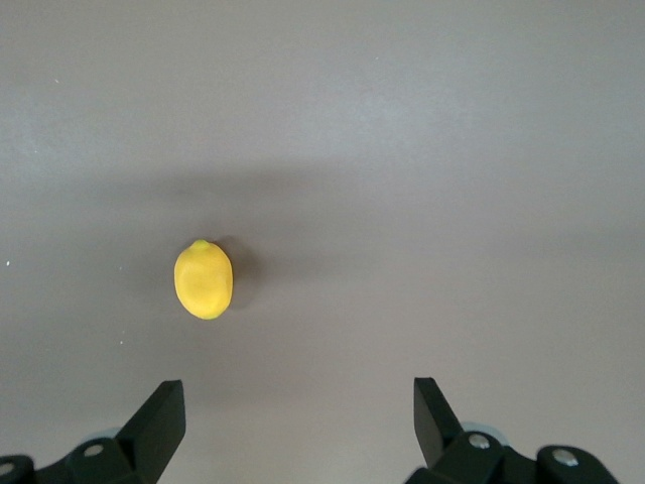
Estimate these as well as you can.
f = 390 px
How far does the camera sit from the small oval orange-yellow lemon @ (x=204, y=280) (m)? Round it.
About 0.42 metres.
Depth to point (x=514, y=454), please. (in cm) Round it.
It's 11 centimetres away.
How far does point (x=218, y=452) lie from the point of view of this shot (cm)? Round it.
Point (x=218, y=452) sits about 53 centimetres away.
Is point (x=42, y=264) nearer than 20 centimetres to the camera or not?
No
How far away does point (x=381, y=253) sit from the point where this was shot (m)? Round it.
Looks like 0.47 metres.
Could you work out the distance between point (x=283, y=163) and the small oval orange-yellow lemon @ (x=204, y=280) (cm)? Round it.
16 centimetres
